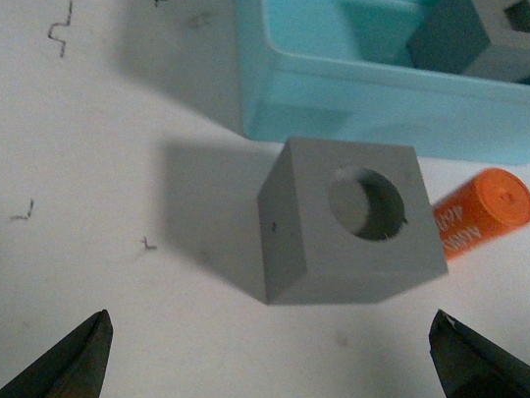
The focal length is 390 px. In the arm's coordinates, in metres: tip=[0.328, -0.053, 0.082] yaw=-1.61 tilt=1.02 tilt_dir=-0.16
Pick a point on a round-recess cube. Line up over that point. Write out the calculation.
Round-recess cube: at (350, 220)
Going straight down, the gripper lands at: (182, 389)
Gap right in the picture ≈ 0.090 m
Gap up in the picture ≈ 0.094 m
Picture right, in the arm's axes = (cos(yaw), sin(yaw)) = (cos(-1.61), sin(-1.61)) = (-0.039, -0.999)
Picture up, in the arm's axes = (-sin(yaw), cos(yaw)) = (0.999, -0.039)
Move = gap right × picture right + gap up × picture up = 0.090 × (-0.039, -0.999) + 0.094 × (0.999, -0.039) = (0.090, -0.094) m
Target = tip + move = (0.328, -0.053) + (0.090, -0.094) = (0.418, -0.147) m
Length of the move = √(0.090² + (-0.094)²) = 0.130 m
Lined up before moving (within 0.02 m)? 0.130 ≥ 0.02, so no
